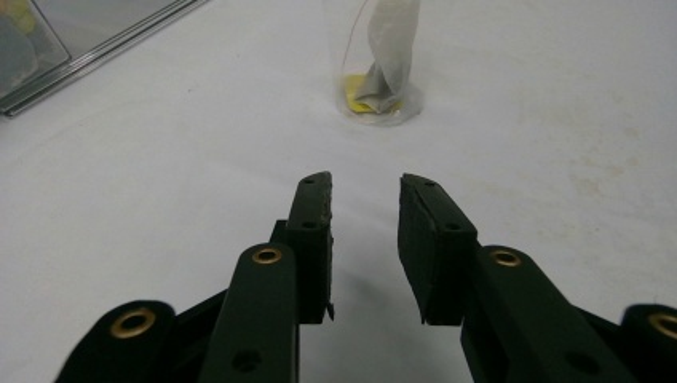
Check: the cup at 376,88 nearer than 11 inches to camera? Yep.
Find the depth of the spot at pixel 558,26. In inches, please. That's 9.4 inches.
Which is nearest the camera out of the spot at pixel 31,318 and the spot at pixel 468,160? That would be the spot at pixel 31,318.
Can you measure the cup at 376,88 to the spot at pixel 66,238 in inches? Approximately 6.0 inches.
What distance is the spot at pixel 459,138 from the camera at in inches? Depth: 6.7 inches.
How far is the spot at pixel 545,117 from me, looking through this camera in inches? It's about 7.0 inches away.
